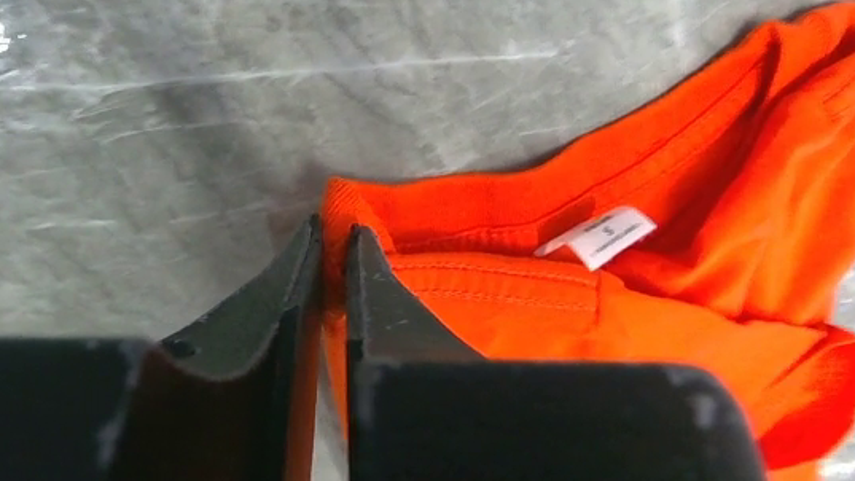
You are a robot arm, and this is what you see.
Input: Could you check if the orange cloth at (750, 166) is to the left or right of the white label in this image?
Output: Right
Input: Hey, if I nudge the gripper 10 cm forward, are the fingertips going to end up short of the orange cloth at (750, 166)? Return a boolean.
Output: False
